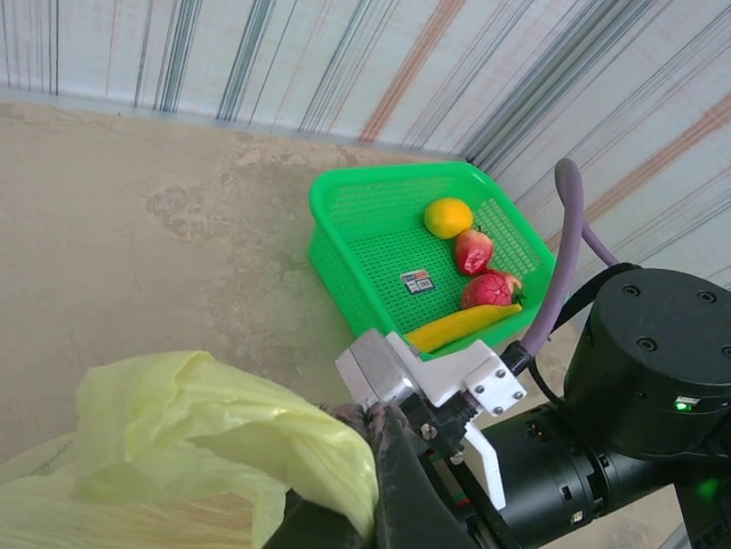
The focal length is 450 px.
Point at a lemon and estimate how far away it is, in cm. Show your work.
Position in the image: (448, 216)
Endpoints: (428, 228), (467, 205)
Apparent span = √((467 − 428)² + (228 − 205)²) = 45 px
True span ≈ 7.2 cm
Distance from the camera = focal length × true span / apparent span = 450 × 7.2 / 45 = 72.0 cm
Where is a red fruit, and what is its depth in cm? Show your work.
Position in the image: (473, 246)
Endpoints: (465, 273), (479, 232)
Apparent span = √((479 − 465)² + (273 − 232)²) = 43 px
True span ≈ 6.9 cm
Distance from the camera = focal length × true span / apparent span = 450 × 6.9 / 43 = 72.2 cm
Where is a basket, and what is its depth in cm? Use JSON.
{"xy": [371, 246], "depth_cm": 63.1}
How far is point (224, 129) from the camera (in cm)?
62.4
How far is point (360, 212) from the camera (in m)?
0.59
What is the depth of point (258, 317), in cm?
47.9
